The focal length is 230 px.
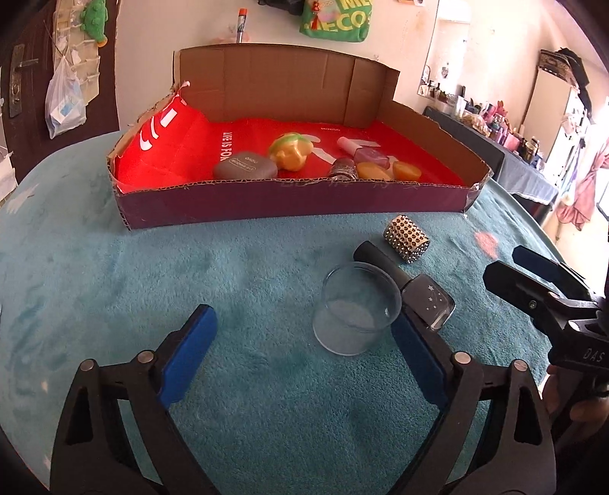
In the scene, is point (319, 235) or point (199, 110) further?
point (199, 110)

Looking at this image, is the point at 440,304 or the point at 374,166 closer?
the point at 440,304

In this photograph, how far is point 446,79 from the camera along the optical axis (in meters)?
1.022

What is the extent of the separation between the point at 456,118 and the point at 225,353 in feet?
5.337

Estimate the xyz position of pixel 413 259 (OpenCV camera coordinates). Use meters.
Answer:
(0.087, 0.012, 0.168)

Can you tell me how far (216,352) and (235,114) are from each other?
355 mm

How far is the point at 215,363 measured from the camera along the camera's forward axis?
0.325ft

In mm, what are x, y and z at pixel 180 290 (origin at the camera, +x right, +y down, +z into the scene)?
(-72, 28, 125)

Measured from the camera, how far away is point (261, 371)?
0.101 metres

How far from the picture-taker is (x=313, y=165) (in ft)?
0.810

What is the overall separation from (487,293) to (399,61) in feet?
4.573

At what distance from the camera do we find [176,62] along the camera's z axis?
223mm

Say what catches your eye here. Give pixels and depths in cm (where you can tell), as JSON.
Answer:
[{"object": "clear cup", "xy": [356, 310]}, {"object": "teal blanket", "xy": [228, 282], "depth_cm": 13.5}, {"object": "box", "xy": [297, 202], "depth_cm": 17.0}]

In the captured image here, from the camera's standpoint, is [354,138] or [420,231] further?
[354,138]

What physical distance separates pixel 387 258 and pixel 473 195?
16.8cm

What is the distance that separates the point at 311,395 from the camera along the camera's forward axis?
95mm

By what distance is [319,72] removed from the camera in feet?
1.020

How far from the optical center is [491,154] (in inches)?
30.38
